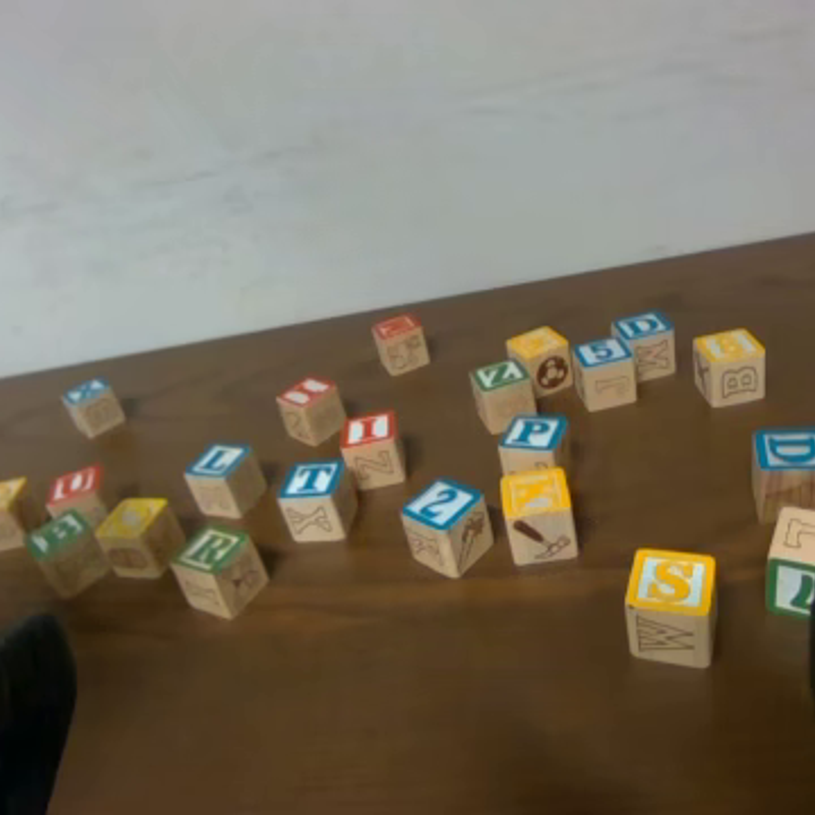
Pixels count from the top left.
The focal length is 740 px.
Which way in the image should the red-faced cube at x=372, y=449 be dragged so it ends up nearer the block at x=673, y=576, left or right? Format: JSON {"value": "right"}
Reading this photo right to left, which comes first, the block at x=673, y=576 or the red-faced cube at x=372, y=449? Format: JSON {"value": "the block"}
